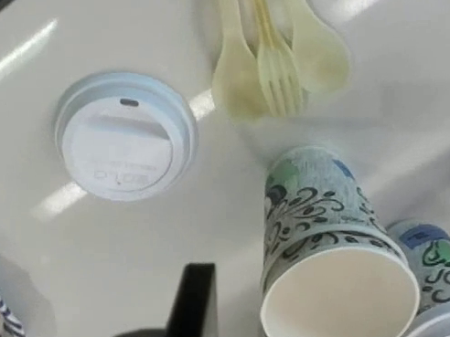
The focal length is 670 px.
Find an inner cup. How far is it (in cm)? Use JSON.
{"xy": [340, 300], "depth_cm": 35.8}
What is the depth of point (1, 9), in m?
0.39
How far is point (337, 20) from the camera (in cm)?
40.8
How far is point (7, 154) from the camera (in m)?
0.44
